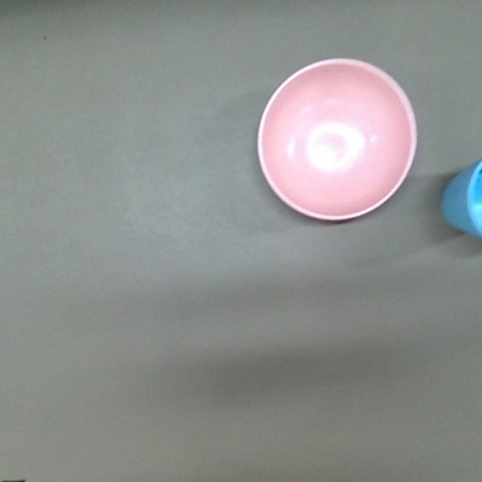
From this photo, how wide is the pink bowl?
5.4in.
